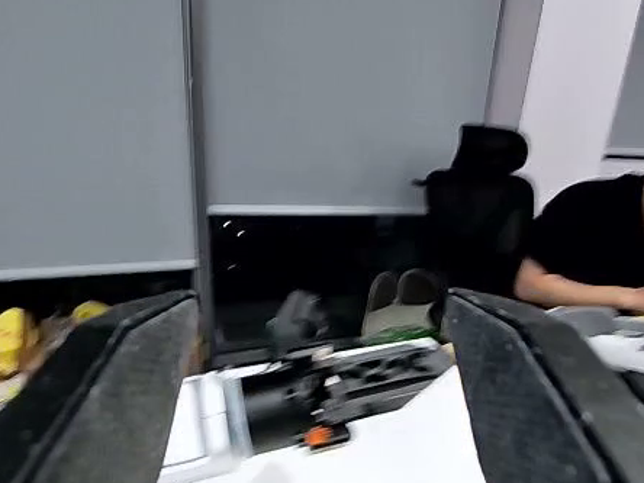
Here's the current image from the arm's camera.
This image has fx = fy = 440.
In three-dimensional space, how far apart are pixel (x=118, y=311) and pixel (x=314, y=427), in cm?
Answer:
Approximately 21.8 centimetres.
What's the depth of pixel (x=118, y=311) in this frame, in cm?
Answer:
Approximately 7.8 centimetres.
Please determine whether pixel (x=184, y=6) is closer to the camera than pixel (x=514, y=387). Write 1 for yes and 0 for no.
Answer:
0
please estimate depth for pixel (x=504, y=438)
(Unit: cm)
Answer:
Approximately 7.1 centimetres.
